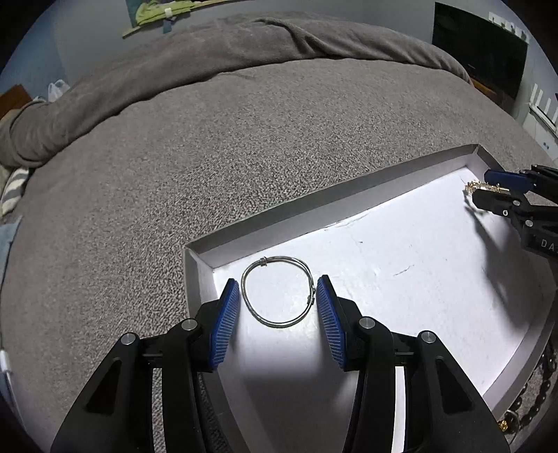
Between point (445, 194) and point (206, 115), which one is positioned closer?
point (445, 194)

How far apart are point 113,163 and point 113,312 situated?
0.227 metres

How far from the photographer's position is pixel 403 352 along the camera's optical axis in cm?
6.2

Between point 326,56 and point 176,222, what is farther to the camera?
point 326,56

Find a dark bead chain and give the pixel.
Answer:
[537,393]

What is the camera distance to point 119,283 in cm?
14.0

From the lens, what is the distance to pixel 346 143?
201 mm

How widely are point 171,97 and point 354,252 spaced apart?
0.442 metres

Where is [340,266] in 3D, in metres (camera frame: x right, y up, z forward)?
(0.040, -0.024, 0.136)

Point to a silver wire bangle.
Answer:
(278, 291)

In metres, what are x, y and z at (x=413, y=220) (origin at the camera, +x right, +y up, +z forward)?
(0.105, 0.008, 0.145)

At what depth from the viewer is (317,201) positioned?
0.429 ft

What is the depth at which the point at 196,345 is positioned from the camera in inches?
2.70

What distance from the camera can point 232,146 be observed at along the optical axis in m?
0.215

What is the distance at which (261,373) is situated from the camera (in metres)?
0.105

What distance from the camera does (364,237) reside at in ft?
0.473

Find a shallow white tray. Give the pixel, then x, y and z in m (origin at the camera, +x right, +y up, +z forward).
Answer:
[334, 205], at (0.036, 0.017, 0.138)

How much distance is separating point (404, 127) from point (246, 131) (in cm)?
19.5

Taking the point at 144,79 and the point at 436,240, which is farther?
the point at 144,79

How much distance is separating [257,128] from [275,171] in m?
0.084
